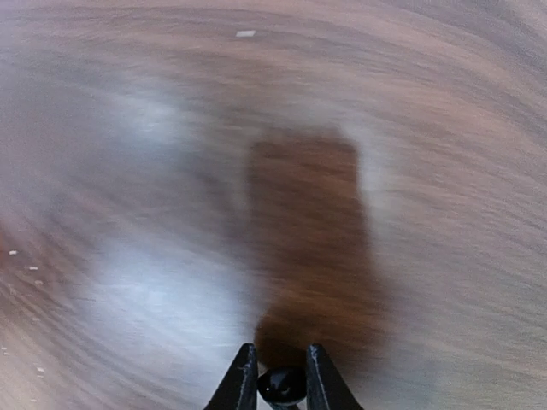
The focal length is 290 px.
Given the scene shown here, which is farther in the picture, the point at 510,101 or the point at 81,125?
the point at 81,125

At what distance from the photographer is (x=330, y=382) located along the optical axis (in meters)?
0.07

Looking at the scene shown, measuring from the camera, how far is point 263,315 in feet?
0.31

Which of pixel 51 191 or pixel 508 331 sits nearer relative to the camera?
pixel 508 331

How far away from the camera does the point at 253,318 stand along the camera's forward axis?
0.314 feet

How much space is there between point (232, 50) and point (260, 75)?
0.048 feet

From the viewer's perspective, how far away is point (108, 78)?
0.10 m

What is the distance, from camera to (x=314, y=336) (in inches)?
3.68

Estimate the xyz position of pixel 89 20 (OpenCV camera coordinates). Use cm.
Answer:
(-9.0, -8.7, 9.9)

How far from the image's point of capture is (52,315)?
110 millimetres

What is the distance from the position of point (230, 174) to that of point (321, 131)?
3.3 cm

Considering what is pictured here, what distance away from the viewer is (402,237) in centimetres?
8.8

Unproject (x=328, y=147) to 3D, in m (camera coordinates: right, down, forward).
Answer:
(0.016, -0.018, 0.090)

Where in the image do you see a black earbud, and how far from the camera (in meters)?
(282,386), 0.083 meters

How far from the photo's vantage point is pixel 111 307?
0.340 ft

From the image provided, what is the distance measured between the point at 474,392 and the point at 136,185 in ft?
0.54

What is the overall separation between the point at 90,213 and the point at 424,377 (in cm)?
14.9
